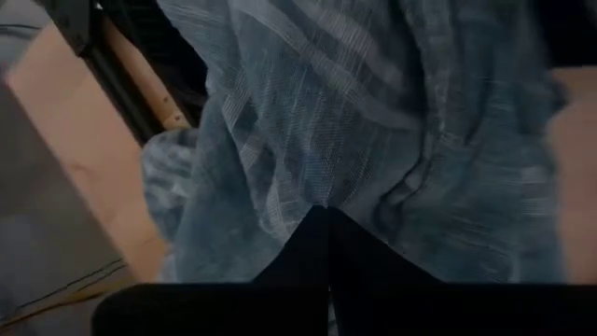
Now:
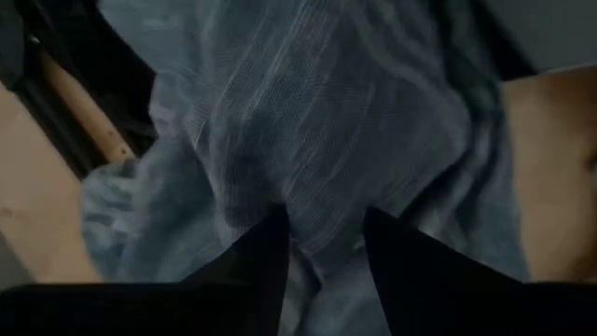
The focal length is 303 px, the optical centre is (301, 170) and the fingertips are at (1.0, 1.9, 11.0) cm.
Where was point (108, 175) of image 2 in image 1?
[167, 143]
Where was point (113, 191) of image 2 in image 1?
[172, 159]
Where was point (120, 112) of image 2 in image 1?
[178, 82]
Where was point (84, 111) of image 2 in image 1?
[143, 78]
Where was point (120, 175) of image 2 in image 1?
[178, 143]
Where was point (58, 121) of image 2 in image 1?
[120, 88]
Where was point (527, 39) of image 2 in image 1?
out of view
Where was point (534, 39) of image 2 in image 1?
out of view
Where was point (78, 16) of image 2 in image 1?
out of view
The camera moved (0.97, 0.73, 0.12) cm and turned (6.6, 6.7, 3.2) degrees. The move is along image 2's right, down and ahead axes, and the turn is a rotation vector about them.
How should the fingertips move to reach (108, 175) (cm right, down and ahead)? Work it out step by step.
Same point in image 1: (167, 143)
Lens distortion: small, but the parallax is too slight for a reliable depth
Depth ≈ 20.0 cm
Right of the camera = (x - centre x) × depth / focal length = (108 - 301) × 20.0 / 303 = -12.7 cm
Down from the camera = (y - centre y) × depth / focal length = (175 - 170) × 20.0 / 303 = 0.3 cm
Offset = (right, down, depth) - fingertips = (-12.7, 0.3, 20.0) - (1.0, 1.9, 11.0) = (-13.7, -1.6, 9.0) cm
Would closing now pinch that exact spot? no
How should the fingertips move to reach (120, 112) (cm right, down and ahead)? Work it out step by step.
Same point in image 1: (178, 82)
Lens distortion: small, but the parallax is too slight for a reliable depth
Depth ≈ 20.5 cm
Right of the camera = (x - centre x) × depth / focal length = (120 - 301) × 20.5 / 303 = -12.2 cm
Down from the camera = (y - centre y) × depth / focal length = (112 - 170) × 20.5 / 303 = -3.9 cm
Offset = (right, down, depth) - fingertips = (-12.2, -3.9, 20.5) - (1.0, 1.9, 11.0) = (-13.2, -5.8, 9.5) cm
Would closing now pinch that exact spot? no
